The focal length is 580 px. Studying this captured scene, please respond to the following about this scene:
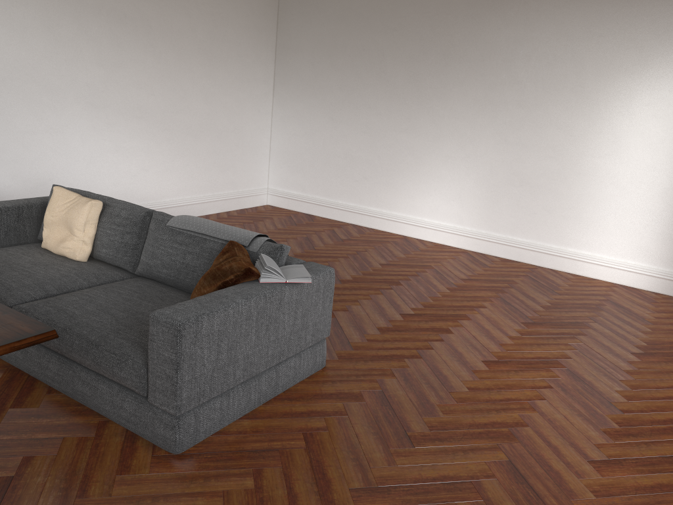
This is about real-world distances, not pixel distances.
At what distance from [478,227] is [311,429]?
4.44 m

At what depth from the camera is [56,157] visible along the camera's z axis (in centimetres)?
558

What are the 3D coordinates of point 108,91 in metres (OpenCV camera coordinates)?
(-2.30, -1.75, 5.90)

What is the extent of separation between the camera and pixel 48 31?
5.25m

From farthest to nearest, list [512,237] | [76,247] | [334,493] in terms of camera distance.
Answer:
[512,237] → [76,247] → [334,493]

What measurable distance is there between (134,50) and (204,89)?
1061mm

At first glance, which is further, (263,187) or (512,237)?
(263,187)

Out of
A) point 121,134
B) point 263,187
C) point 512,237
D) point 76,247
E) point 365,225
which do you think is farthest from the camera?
point 263,187

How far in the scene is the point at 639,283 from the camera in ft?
19.6

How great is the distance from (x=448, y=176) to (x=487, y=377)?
366 centimetres

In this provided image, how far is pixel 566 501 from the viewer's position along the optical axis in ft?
8.49

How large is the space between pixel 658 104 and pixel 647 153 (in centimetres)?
46

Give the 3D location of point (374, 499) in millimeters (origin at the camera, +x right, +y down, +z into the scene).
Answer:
(164, 996, 2480)

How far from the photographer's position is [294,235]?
6.80 metres

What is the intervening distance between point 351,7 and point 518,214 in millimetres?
3243

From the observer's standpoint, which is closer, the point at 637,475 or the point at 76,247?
the point at 637,475

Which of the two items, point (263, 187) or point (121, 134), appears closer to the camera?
point (121, 134)

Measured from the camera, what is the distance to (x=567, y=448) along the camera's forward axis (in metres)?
3.00

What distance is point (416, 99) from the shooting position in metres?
6.92

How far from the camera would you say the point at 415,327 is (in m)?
4.39

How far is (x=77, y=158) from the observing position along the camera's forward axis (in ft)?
18.9

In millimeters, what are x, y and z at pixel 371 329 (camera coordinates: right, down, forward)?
(253, 474, 4278)

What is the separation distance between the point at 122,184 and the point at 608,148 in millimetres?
5092
